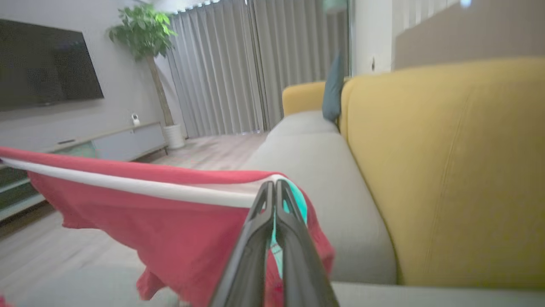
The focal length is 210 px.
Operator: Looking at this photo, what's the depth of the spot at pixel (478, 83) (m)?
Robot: Around 0.31m.
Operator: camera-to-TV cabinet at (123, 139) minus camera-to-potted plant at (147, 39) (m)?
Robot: Around -0.46m.
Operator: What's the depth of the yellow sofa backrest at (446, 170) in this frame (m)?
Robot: Around 0.33m.
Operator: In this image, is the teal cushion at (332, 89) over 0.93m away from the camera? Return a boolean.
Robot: True
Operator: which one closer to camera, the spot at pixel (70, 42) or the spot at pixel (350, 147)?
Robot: The spot at pixel (350, 147).
